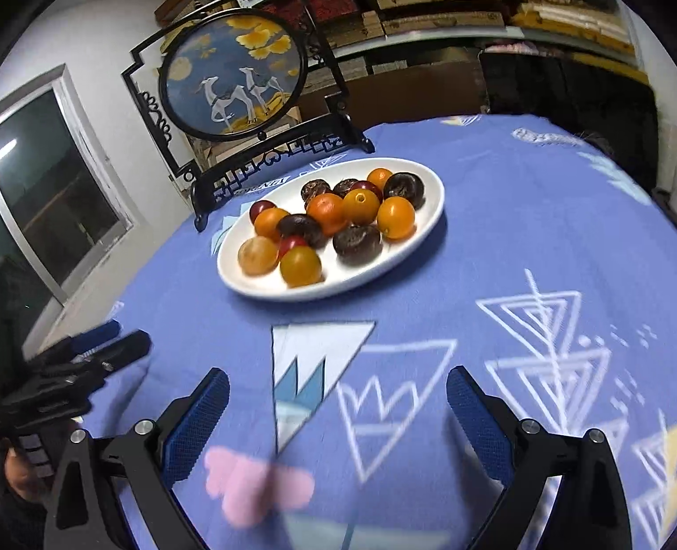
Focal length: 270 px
Seen from the camera, of the surface at x=134, y=320 and the surface at x=147, y=455 the further one is the surface at x=134, y=320.
The surface at x=134, y=320 and the surface at x=534, y=388 sit about 48cm from each other.
Looking through the camera, the surface at x=136, y=190 is about 109cm away.
Measured from the camera, the surface at x=534, y=388 is 12cm away.
From the viewpoint of this photo, the surface at x=286, y=122 is 117cm away.
The depth of the surface at x=507, y=301 is 17cm.
Seen from the camera, the surface at x=476, y=213 lies at a depth of 25cm.
The distance of the surface at x=507, y=301 from the surface at x=476, y=213 is about 12cm.
